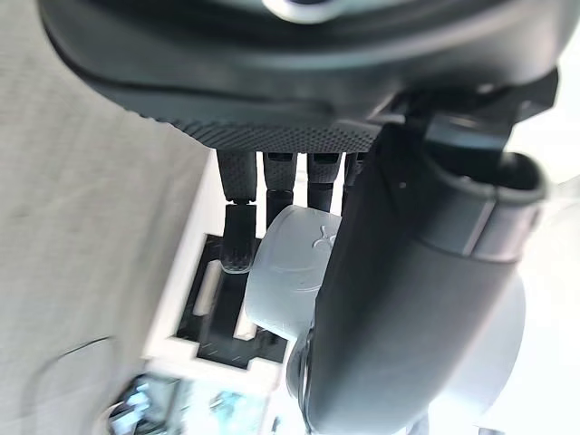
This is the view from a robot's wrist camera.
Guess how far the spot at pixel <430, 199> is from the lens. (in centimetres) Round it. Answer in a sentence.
The range from the camera to the spot at pixel <430, 199> is 4 cm.
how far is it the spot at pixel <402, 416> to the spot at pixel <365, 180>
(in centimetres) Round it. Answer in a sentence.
Measured in 3D, the distance from the spot at pixel <402, 416> to the spot at pixel <365, 180> is 6 cm.
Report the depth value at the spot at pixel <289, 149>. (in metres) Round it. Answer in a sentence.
Measured from the camera, the spot at pixel <289, 149> is 0.09 m away.
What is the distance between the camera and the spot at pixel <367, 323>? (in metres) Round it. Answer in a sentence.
From the viewpoint of this photo, the spot at pixel <367, 323> is 0.06 m away.
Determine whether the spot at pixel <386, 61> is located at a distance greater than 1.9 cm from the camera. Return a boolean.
True
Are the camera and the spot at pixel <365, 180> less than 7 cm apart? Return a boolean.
True
